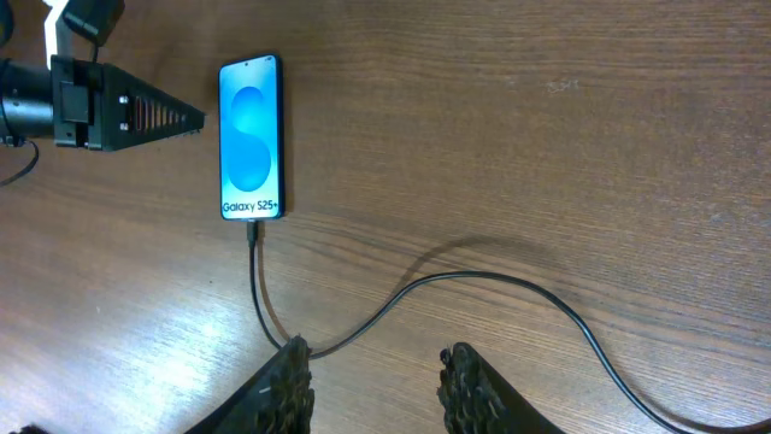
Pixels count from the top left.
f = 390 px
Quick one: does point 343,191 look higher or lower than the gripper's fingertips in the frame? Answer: Higher
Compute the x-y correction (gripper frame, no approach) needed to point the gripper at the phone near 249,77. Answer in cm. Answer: Left by 13.3 centimetres and up by 3.6 centimetres
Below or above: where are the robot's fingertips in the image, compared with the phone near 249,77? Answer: Below
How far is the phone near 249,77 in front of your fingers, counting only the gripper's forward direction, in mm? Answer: 333 millimetres
